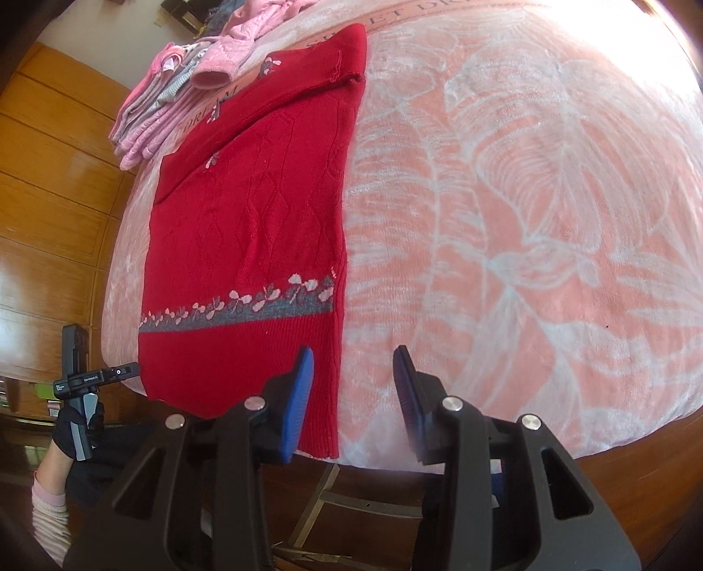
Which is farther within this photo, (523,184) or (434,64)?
(434,64)

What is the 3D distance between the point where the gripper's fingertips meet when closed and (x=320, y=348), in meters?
0.07

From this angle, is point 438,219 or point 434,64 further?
point 434,64

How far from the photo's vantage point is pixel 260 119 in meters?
0.30

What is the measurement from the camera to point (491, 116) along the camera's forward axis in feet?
0.56

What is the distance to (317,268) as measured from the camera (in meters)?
0.21

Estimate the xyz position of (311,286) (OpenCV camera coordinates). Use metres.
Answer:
(-0.033, -0.002, 0.210)

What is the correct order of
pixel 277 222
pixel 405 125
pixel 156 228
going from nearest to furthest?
pixel 405 125, pixel 277 222, pixel 156 228

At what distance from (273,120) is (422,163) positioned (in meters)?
0.22

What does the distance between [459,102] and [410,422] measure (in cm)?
24.8

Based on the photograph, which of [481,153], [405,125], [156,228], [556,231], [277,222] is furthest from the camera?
[156,228]

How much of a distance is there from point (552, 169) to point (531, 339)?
0.408 ft

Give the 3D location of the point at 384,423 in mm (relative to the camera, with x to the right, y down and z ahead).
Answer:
(21, 89, 162)

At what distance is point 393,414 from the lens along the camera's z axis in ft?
0.53

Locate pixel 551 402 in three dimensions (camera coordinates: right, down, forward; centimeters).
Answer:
(11.5, 6.6, 11.4)

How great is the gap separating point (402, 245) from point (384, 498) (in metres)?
0.65

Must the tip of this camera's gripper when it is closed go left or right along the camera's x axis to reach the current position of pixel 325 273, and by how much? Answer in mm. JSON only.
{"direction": "left", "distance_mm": 22}

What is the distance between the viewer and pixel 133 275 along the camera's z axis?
0.43m

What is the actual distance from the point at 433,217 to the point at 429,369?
0.10m

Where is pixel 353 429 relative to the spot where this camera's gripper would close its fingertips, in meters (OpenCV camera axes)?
(-0.001, 0.062, 0.041)

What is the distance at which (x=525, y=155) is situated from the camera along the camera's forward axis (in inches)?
6.05

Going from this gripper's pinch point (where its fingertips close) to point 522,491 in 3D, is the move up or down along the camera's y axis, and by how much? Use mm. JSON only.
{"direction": "down", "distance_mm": 18}

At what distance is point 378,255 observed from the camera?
19.3 cm

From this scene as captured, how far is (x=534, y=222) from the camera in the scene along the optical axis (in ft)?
0.48

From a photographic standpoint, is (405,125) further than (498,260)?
Yes

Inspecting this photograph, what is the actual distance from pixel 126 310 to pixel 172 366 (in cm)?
28.4

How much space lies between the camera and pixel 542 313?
0.13 metres
